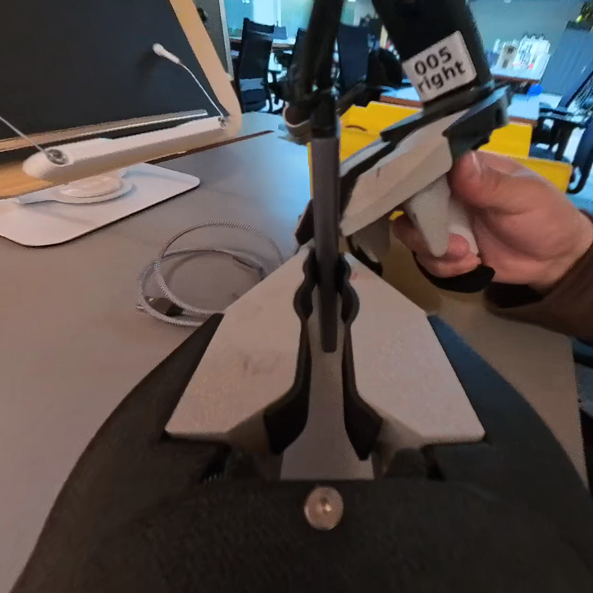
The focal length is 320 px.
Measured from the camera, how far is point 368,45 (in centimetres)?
207.4

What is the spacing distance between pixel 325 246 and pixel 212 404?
6.6 centimetres

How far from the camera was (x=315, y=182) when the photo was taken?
99 mm

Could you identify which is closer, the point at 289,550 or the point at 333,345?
the point at 289,550

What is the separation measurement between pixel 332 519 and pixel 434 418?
2.8 centimetres

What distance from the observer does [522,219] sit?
18.3 cm

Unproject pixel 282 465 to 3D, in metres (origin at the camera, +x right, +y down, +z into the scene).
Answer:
(-0.005, 0.088, 0.175)

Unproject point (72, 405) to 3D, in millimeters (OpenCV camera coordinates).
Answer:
(-128, 62, 204)

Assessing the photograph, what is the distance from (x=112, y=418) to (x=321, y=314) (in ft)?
0.266

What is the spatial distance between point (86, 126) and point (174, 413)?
31.8 cm

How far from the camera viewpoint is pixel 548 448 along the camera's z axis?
0.058 m

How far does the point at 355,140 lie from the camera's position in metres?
0.341

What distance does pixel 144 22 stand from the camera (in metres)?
0.343

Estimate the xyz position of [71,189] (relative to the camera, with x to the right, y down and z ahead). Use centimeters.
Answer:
(-26.6, -13.2, 41.1)

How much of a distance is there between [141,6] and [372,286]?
42.8cm

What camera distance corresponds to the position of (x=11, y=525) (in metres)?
0.159

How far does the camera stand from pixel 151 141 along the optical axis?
314mm

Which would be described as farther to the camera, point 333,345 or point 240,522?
point 333,345

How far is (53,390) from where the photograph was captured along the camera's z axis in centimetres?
21.1

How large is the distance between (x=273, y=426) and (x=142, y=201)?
41.1cm
